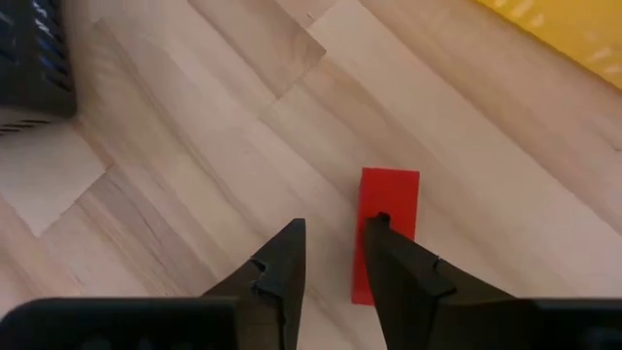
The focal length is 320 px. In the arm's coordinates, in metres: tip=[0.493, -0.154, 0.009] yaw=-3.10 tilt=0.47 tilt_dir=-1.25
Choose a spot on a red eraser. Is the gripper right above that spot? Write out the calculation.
Red eraser: at (390, 186)
Where the gripper would land: (339, 229)
Offset right in the picture ≈ 0.018 m
Offset up in the picture ≈ 0.015 m
Picture right, in the arm's axes = (cos(yaw), sin(yaw)) = (cos(-3.10), sin(-3.10)) = (-0.999, -0.042)
Picture up, in the arm's axes = (-sin(yaw), cos(yaw)) = (0.042, -0.999)
Move = offset right × picture right + offset up × picture up = 0.018 × (-0.999, -0.042) + 0.015 × (0.042, -0.999) = (-0.017, -0.016) m
New position = tip + move = (0.493, -0.154) + (-0.017, -0.016) = (0.476, -0.170) m
Length of the move = √((-0.017)² + (-0.016)²) = 0.023 m
Lined up (within 0.02 m)? 0.023 ≥ 0.02, so no
